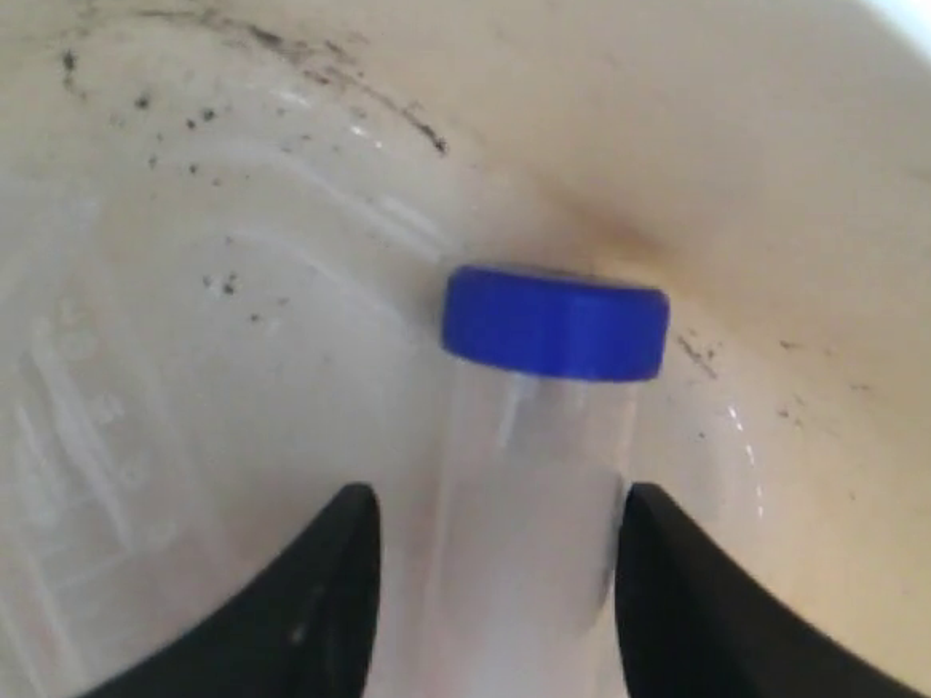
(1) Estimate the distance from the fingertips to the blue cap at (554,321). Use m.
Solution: 0.037 metres
